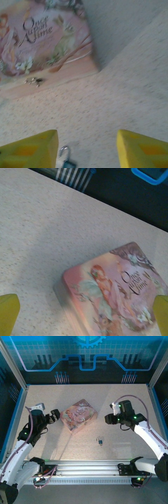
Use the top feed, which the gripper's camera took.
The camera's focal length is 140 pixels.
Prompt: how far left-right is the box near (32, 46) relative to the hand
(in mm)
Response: Best guess: 97mm to the left.

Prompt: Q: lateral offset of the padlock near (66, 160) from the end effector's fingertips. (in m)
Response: Something like 0.038m to the left.

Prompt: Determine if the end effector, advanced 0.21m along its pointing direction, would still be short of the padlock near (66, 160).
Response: No.

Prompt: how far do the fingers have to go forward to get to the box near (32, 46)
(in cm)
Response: Something like 18.2cm.

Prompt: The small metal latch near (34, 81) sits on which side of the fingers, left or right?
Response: I'd say left.

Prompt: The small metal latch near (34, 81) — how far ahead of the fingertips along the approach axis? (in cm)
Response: I'd say 15.9cm.

